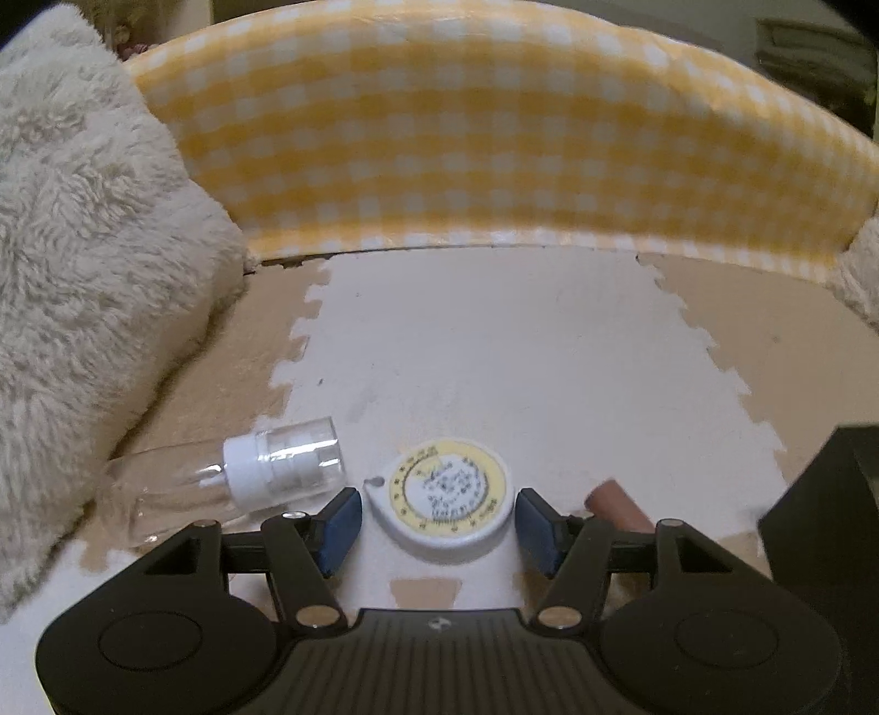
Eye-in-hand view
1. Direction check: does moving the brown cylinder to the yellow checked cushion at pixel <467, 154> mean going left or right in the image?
Left.
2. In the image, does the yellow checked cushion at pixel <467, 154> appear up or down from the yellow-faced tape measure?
Up.
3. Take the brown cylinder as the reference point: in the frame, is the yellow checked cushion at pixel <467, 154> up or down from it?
Up.
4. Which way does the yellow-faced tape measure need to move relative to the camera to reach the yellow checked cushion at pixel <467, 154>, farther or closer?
Farther.
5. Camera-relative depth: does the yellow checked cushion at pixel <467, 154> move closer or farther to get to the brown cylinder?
Closer.
